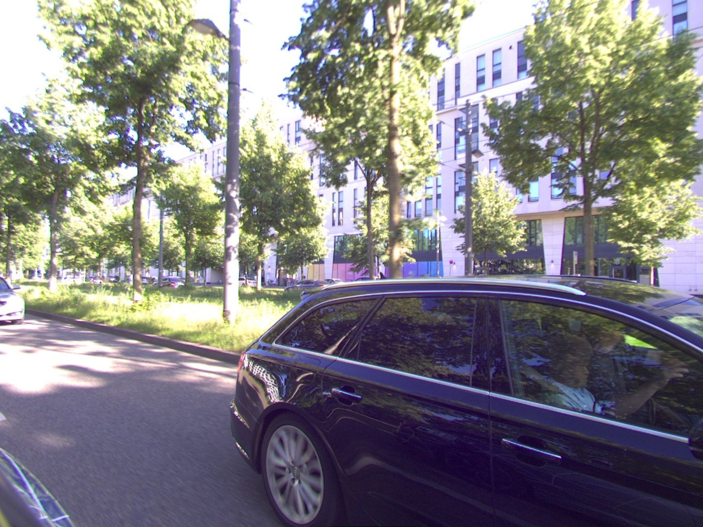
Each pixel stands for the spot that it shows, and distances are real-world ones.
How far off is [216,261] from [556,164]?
47.2 meters

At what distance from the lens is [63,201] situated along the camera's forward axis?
22058 mm

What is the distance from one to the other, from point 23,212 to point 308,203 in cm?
1654

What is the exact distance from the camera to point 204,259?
5786 cm

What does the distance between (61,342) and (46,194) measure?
14.6 m

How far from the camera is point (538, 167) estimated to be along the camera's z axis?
56.2ft

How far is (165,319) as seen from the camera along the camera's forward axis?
11550 mm

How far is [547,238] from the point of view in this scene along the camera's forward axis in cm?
4002

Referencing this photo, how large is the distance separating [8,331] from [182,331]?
20.5 ft

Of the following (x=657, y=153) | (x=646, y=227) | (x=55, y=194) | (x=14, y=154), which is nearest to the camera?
(x=657, y=153)

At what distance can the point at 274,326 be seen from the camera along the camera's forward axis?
32.7ft

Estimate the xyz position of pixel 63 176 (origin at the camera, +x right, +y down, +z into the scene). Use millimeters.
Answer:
(-13432, -3938, 21111)

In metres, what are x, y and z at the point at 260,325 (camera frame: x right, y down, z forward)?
(-1.99, 1.33, 9.75)

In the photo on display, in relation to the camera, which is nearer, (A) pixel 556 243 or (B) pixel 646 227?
(B) pixel 646 227

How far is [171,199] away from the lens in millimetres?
35451

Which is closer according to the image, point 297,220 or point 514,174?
point 514,174

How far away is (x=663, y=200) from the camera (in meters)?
23.3

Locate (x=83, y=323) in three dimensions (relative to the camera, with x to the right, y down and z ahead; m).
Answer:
(-7.47, 1.64, 12.61)

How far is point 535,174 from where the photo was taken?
1710cm

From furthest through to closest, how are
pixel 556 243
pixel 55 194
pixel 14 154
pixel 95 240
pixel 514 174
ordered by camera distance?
pixel 95 240 → pixel 556 243 → pixel 55 194 → pixel 14 154 → pixel 514 174

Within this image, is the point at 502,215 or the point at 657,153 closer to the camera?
the point at 657,153

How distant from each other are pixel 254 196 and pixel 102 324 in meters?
17.4

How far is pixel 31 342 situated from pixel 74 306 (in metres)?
6.88
